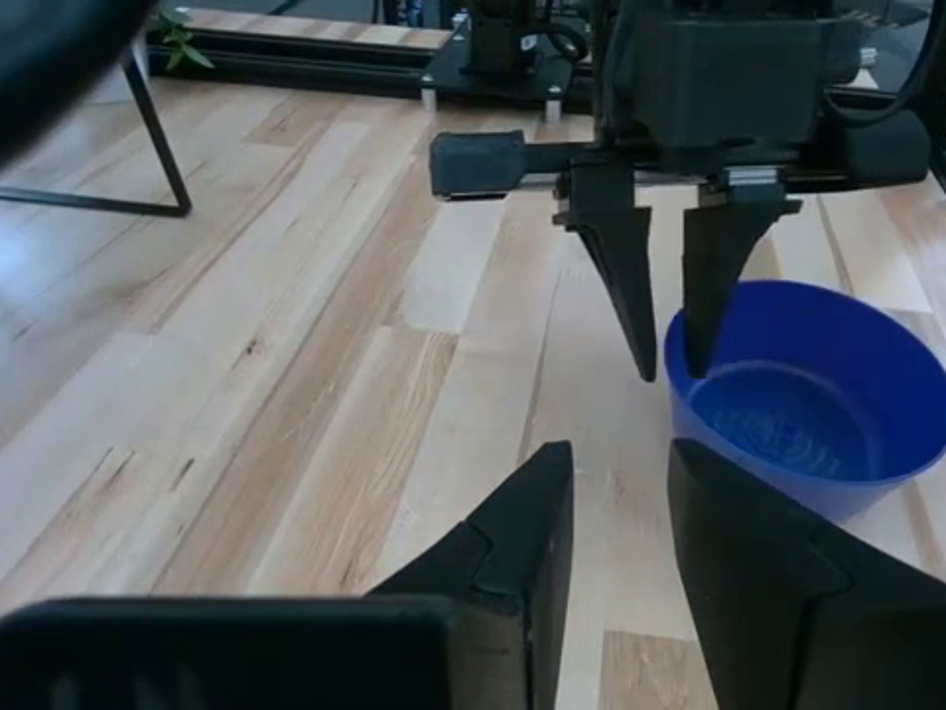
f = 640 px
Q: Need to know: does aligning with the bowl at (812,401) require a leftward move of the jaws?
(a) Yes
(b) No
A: b
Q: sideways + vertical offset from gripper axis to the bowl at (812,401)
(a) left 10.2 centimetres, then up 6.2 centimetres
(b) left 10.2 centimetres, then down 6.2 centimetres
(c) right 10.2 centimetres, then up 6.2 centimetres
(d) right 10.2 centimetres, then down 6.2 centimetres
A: d
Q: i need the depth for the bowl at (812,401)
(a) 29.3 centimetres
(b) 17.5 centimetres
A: a
